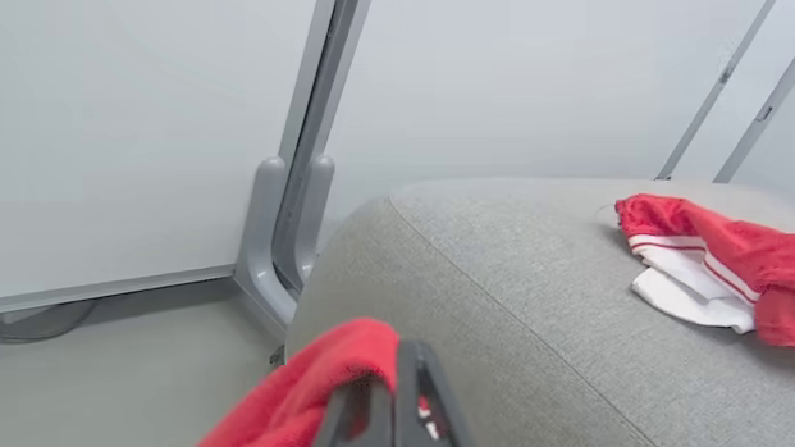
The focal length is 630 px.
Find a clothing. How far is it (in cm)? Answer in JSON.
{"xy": [736, 274], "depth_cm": 47.3}
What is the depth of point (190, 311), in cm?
84.5
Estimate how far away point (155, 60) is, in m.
0.60
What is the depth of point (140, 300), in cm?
82.8
